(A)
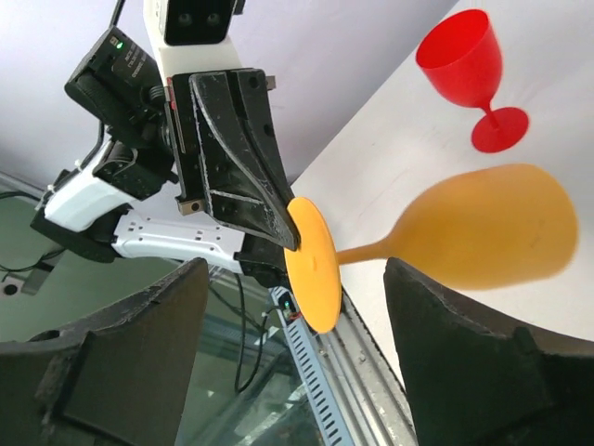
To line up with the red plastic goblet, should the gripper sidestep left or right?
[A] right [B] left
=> A
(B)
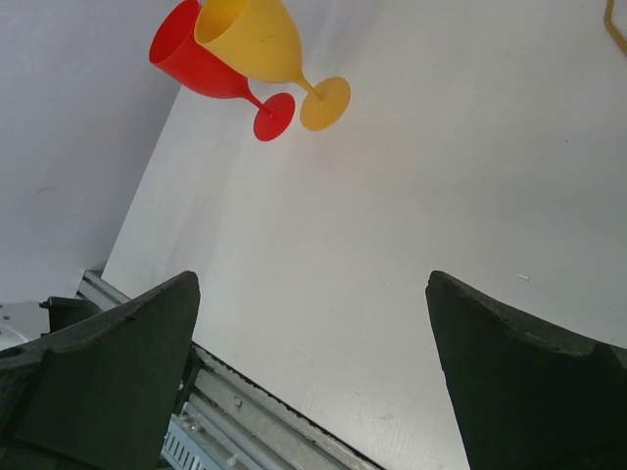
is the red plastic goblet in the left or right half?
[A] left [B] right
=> A
